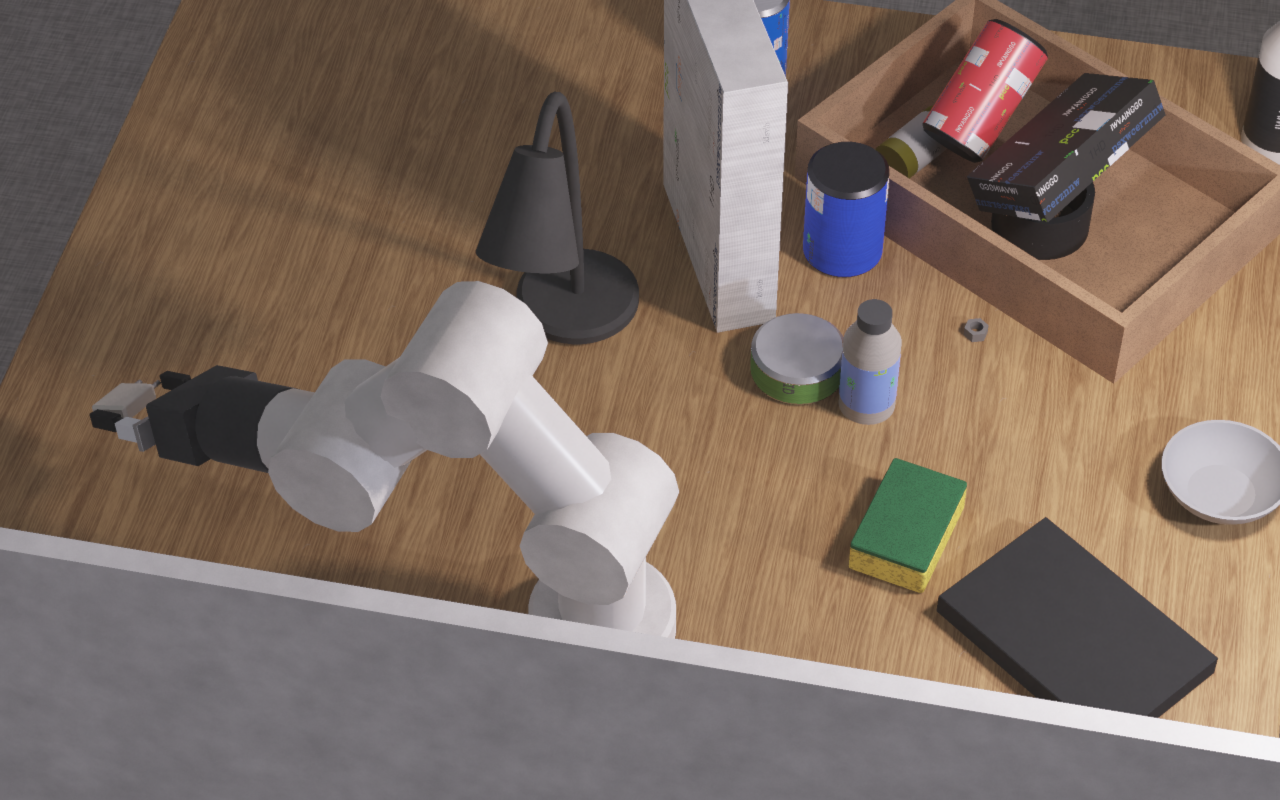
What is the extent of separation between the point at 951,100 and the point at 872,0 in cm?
153.2

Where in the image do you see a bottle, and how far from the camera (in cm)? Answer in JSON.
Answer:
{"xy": [870, 365], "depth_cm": 237.1}

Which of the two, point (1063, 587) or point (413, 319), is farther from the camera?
point (413, 319)

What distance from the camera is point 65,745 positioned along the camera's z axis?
90.47 inches

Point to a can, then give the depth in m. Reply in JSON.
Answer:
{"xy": [797, 358], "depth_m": 2.435}

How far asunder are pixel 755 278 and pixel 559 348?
18.9 centimetres

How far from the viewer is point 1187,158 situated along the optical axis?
102.37 inches

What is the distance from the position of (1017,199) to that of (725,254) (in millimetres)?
275

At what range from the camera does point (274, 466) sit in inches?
83.95

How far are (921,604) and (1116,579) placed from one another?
16.3 cm

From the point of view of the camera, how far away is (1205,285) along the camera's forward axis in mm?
2503

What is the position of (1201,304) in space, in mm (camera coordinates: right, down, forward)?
(514, -87, 2522)

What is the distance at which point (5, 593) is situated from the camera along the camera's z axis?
214.2 cm

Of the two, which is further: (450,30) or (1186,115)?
(450,30)

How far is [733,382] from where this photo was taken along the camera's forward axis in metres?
2.463

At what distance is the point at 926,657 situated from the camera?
226.8 cm

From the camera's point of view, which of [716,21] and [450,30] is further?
[450,30]

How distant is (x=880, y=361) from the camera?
2368 mm

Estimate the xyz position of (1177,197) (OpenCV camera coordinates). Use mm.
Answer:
(509, -192, 2609)
